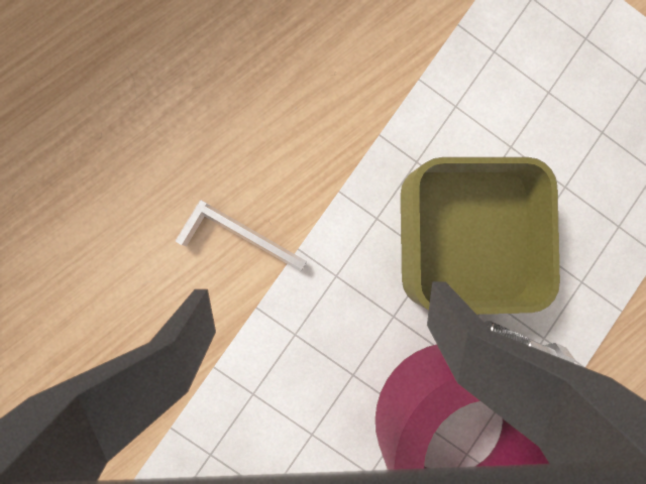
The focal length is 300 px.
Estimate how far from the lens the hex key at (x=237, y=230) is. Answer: 204 millimeters
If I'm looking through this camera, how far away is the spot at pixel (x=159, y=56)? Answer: 212 millimeters
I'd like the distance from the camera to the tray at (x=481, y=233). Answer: 216 millimeters
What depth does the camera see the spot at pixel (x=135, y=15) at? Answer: 212 millimeters
